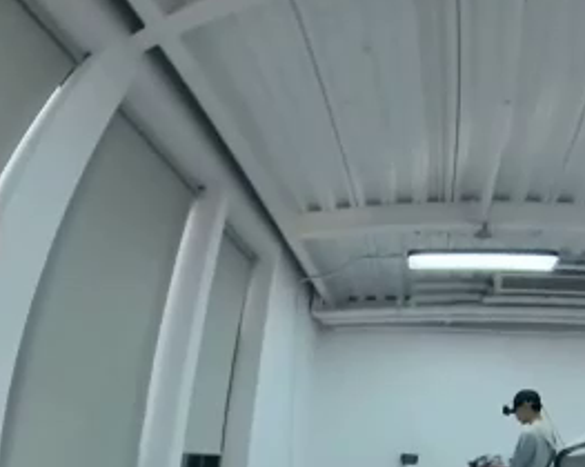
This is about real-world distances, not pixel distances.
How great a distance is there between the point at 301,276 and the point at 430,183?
1.483 meters

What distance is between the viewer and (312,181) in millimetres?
2506

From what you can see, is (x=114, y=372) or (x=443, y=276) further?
(x=443, y=276)

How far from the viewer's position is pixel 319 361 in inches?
137.32

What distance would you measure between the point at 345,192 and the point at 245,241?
0.834 meters

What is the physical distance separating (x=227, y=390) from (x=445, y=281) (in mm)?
2376

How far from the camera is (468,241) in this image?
8.875 feet

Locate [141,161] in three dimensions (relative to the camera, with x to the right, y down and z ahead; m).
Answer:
(-0.759, -0.400, 1.743)

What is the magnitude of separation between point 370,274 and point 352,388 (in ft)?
3.985

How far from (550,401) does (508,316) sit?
982mm

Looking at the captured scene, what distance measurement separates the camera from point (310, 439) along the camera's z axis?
2.974m

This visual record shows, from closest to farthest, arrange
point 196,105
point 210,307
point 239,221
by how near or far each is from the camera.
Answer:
point 196,105, point 210,307, point 239,221

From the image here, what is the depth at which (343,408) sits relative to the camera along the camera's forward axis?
309.5 centimetres

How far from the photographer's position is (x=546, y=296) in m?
2.723

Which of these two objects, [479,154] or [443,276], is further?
[443,276]

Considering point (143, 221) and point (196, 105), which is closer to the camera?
point (143, 221)

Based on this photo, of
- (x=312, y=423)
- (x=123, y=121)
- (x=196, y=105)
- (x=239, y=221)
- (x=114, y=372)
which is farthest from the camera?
(x=312, y=423)

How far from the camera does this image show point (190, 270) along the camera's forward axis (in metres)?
1.843

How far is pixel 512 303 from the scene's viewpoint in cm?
287.5

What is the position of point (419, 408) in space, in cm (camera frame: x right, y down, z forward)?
(129.2, 167.0, 287.3)

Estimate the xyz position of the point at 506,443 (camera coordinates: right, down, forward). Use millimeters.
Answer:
(2093, 1846, 2391)

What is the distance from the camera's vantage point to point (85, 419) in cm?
110.4

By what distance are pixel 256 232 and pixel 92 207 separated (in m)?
1.308
